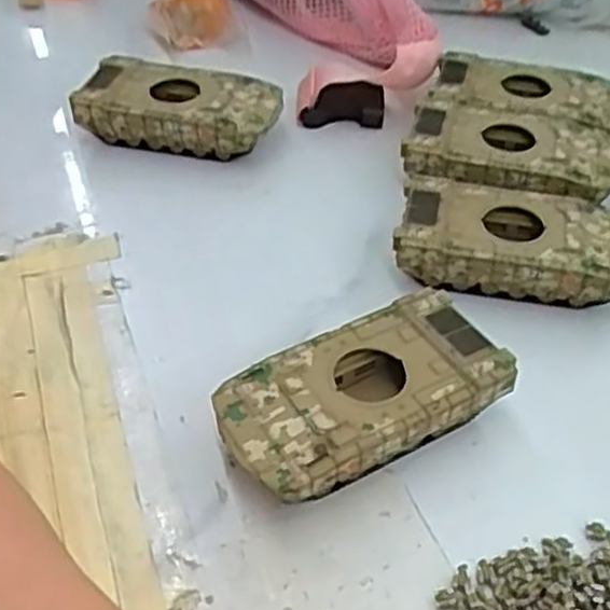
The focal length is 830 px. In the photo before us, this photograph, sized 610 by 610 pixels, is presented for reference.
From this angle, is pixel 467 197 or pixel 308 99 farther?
pixel 308 99

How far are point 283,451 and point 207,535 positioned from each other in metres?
0.037

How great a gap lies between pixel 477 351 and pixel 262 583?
0.348ft

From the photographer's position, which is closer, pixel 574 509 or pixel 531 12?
pixel 574 509

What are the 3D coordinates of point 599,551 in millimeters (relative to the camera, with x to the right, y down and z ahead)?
(91, 76, 251)

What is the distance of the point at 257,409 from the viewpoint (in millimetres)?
274

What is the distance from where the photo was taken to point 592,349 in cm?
32.3

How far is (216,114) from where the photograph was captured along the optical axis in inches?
15.84

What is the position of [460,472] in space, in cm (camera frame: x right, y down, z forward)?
(5.3, 5.7, 28.1)

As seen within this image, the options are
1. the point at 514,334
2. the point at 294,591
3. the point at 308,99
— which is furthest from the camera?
the point at 308,99

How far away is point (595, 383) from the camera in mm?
311

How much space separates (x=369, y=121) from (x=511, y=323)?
15.0cm

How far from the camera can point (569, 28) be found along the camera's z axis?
529mm

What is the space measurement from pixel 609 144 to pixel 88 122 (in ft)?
0.820

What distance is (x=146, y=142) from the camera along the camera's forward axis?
16.46 inches

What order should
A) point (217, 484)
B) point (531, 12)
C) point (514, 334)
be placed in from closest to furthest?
point (217, 484)
point (514, 334)
point (531, 12)

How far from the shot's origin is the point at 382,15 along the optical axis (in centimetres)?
46.7

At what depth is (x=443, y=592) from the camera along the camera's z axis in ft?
0.806

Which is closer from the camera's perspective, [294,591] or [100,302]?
[294,591]

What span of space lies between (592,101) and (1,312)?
292 millimetres

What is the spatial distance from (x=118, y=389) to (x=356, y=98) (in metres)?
0.213

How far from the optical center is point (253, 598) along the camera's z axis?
0.247m

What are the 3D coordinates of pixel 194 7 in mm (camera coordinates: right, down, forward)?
(-63, -169, 486)
